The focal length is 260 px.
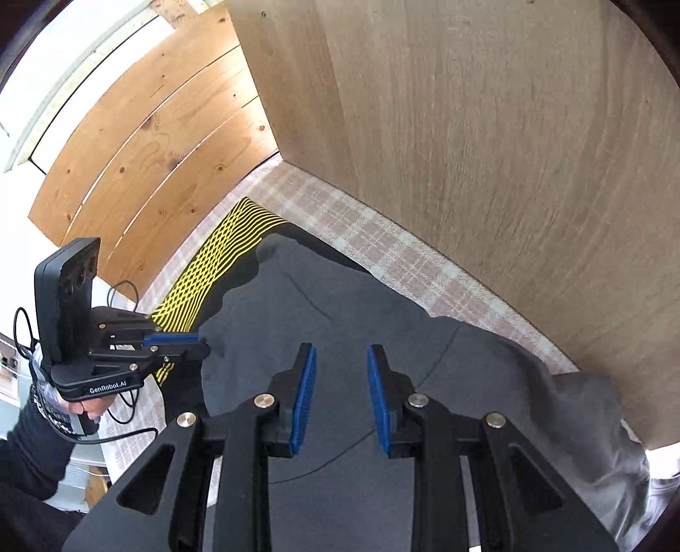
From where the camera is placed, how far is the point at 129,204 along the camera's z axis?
0.937ft

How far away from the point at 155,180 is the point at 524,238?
1.435ft

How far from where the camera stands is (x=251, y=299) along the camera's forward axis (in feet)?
0.739

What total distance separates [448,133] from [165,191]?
382mm

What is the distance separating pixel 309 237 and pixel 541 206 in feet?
0.636

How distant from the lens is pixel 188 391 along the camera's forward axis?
203 mm

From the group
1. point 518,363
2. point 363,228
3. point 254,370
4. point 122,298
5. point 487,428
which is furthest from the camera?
point 122,298

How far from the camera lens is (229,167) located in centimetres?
35.5

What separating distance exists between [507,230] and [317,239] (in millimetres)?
163

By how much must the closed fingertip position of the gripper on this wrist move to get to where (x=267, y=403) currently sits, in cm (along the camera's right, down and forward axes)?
(-2.4, 0.2, -5.3)

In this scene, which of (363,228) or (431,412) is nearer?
(431,412)

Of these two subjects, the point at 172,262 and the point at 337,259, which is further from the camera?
the point at 172,262

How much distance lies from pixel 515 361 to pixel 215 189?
434 millimetres

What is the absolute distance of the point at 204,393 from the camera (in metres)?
0.196

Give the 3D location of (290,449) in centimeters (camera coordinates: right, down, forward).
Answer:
(-1.5, 4.9, 6.6)

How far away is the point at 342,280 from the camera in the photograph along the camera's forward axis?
203 mm

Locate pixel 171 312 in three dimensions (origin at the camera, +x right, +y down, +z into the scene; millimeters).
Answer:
(-211, 36, 276)

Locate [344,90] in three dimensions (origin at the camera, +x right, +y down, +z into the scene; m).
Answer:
(0.003, -0.144, 0.158)

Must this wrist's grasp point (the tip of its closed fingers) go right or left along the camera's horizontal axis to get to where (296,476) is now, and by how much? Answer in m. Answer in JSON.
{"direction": "left", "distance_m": 0.035}

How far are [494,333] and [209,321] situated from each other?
0.827 feet

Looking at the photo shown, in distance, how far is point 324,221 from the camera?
0.269 metres

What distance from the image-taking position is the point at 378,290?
193mm

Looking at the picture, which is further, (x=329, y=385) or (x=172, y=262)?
(x=172, y=262)

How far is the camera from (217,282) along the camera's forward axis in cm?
26.9

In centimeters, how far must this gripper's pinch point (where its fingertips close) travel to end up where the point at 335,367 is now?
5.4

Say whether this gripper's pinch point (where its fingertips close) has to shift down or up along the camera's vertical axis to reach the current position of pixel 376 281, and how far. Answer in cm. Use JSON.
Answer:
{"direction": "up", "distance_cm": 3.8}

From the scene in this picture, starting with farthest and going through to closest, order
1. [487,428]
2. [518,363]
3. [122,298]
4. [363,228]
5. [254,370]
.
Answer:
[122,298]
[363,228]
[254,370]
[518,363]
[487,428]
